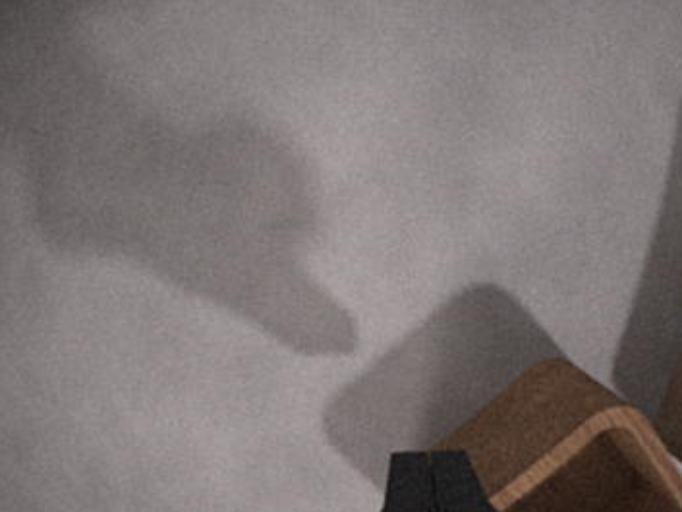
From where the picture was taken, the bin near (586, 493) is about 0.17 metres away.
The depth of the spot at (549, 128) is 0.16 metres.
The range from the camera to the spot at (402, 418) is 0.17 metres.
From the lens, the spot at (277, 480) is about 0.18 metres away.
